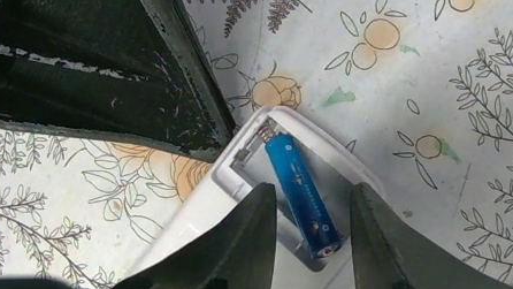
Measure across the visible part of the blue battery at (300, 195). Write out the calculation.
True size ≈ 4.2 cm
Opposite edges: (272, 136), (329, 254)
Size in the image = √((329 − 272)² + (254 − 136)²) = 131 px
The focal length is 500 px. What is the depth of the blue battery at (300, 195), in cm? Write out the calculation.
Distance = focal length × true size ÷ size in the image = 500 × 4.2 ÷ 131 = 16.0 cm
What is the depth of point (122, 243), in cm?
19.1
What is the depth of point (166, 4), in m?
0.141
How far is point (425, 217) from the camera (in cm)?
16.3
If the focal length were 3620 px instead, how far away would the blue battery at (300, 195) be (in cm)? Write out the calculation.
Distance = focal length × true size ÷ size in the image = 3620 × 4.2 ÷ 131 = 116.1 cm
